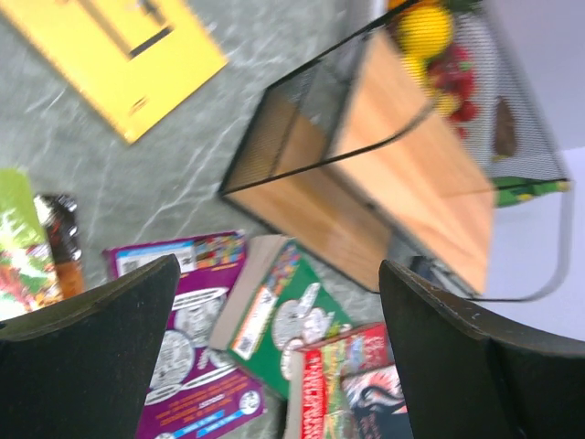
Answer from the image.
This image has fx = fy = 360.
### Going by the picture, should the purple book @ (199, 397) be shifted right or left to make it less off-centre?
right

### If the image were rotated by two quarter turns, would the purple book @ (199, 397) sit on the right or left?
right

